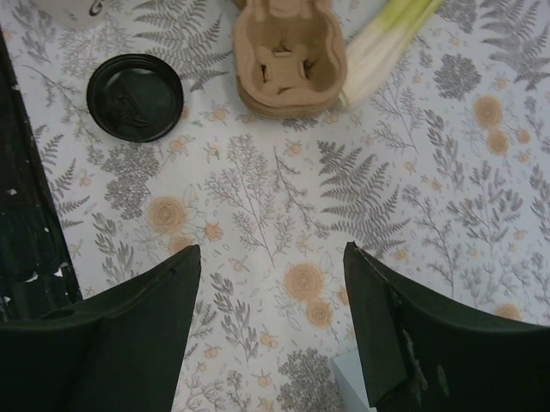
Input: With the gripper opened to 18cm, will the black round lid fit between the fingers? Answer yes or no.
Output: Yes.
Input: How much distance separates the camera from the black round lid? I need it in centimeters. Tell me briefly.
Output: Estimated at 35.4cm.
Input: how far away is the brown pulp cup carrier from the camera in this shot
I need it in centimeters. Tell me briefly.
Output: I'd estimate 35.7cm.
